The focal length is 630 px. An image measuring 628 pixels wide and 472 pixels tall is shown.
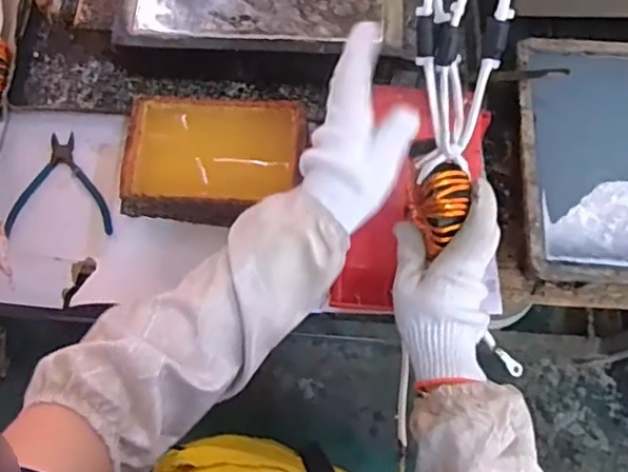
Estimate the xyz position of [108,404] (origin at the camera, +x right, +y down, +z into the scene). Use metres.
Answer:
(-0.130, 0.105, 0.394)

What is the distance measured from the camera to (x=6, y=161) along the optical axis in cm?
76.0

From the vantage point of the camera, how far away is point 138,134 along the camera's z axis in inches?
27.42

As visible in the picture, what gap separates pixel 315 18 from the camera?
0.730 metres

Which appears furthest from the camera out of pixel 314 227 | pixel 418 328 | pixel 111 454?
pixel 418 328

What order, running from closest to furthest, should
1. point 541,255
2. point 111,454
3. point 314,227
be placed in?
point 111,454 < point 314,227 < point 541,255

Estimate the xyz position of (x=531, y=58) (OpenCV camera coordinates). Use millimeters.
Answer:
(254, -211, 741)

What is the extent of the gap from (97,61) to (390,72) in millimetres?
388

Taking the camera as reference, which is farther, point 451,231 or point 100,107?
point 100,107

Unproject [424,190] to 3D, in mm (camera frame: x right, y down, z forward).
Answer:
(90, -39, 525)

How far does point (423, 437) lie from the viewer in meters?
0.483

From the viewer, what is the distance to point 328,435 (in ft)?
4.710

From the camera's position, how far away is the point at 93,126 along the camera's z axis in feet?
2.554

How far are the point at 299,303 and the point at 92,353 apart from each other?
0.476 feet

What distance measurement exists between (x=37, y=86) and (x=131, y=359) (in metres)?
0.530

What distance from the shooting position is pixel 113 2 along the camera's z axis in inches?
29.05

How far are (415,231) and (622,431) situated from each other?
3.701 ft

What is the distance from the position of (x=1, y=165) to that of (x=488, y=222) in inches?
23.34

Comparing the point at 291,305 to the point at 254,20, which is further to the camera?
the point at 254,20

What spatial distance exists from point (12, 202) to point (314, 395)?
884 mm

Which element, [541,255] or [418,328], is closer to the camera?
[418,328]

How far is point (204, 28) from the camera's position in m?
0.721

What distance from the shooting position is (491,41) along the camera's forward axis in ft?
1.588
